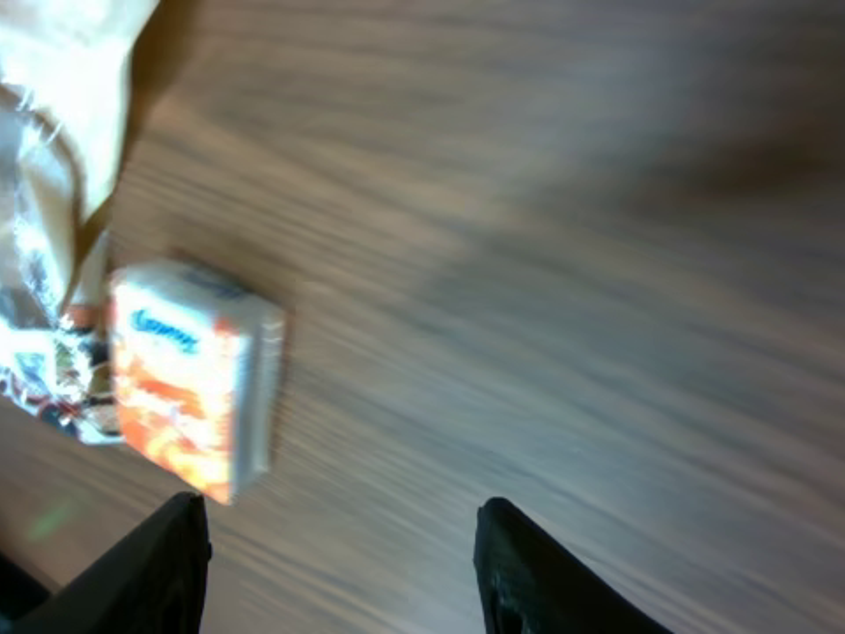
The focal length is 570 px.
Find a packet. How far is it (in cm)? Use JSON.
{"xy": [194, 328], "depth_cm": 16.8}
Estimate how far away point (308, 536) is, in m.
0.224
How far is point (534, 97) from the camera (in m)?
0.123
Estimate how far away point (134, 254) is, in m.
0.207
